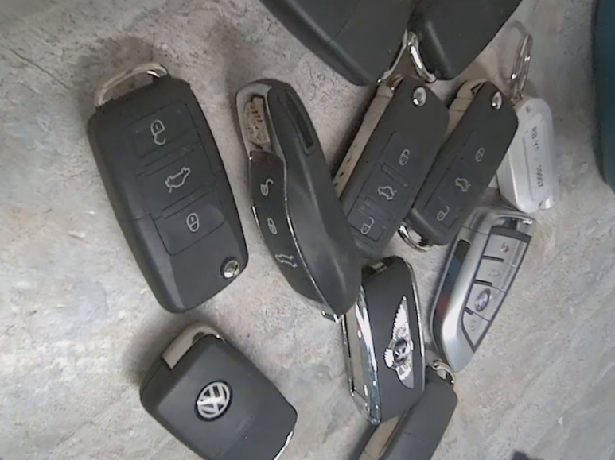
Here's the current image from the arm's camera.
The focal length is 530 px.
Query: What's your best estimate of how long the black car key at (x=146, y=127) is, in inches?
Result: 2.6
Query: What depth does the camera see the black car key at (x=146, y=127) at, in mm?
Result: 144
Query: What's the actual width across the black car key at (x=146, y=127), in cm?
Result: 3.3
